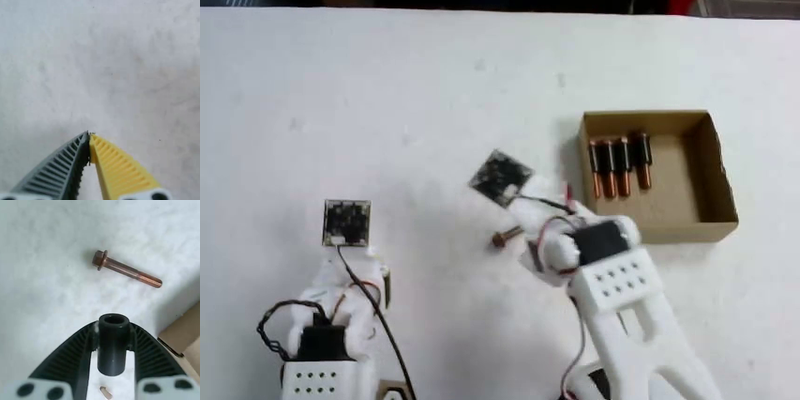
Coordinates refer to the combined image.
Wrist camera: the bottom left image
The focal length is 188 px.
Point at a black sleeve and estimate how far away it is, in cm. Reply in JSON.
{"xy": [113, 346], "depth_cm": 12.3}
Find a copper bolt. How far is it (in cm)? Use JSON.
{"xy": [126, 272], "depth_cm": 18.2}
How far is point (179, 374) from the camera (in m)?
0.08
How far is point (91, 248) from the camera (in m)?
0.18
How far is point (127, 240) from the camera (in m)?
0.18
